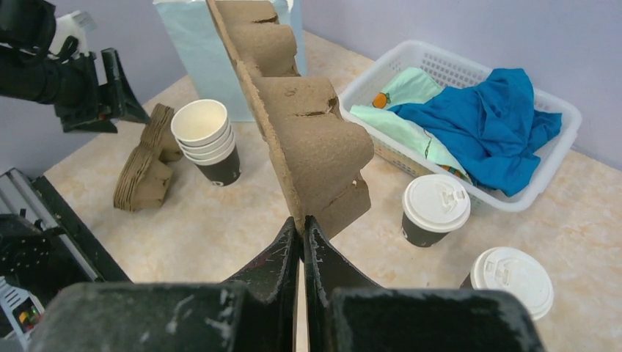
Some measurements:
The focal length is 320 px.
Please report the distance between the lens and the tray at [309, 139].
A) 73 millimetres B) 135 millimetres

B)

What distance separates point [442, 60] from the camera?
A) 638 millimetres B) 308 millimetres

A)

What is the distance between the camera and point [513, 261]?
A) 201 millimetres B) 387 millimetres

B)

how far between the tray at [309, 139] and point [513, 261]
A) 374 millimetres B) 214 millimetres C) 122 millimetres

A)

